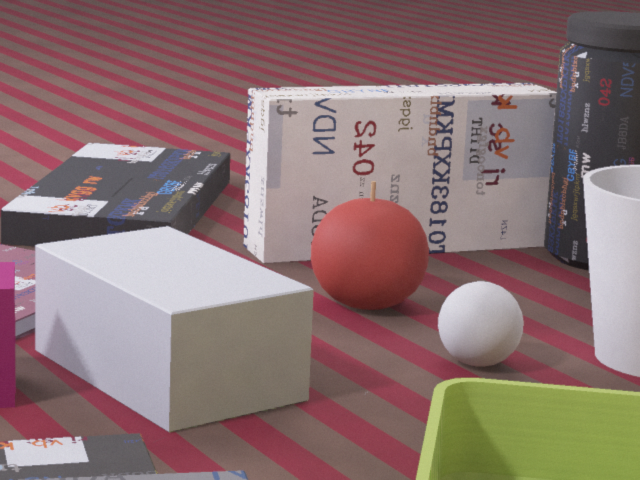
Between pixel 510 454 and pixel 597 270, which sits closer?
pixel 510 454

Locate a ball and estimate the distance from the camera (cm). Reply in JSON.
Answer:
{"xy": [480, 324], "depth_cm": 73.1}

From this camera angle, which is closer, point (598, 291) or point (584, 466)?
point (584, 466)

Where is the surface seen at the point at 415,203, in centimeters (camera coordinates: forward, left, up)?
(92.9, -5.6, 2.1)

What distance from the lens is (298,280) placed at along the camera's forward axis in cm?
87.7

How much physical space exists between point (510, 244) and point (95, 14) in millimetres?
1083

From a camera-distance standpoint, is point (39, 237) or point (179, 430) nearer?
point (179, 430)

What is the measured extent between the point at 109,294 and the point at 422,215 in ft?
0.968

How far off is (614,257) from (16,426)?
281 millimetres

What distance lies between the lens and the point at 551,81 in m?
1.586

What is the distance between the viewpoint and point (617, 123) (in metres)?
0.890

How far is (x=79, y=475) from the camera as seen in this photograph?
0.547 metres

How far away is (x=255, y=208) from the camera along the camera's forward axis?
0.914m

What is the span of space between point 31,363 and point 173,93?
72.3cm

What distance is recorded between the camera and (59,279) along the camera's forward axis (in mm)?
717

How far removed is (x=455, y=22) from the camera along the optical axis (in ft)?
6.591

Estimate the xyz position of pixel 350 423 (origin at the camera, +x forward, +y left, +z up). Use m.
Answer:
(0.675, -0.013, -0.078)

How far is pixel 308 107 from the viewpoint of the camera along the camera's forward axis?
89.0 cm
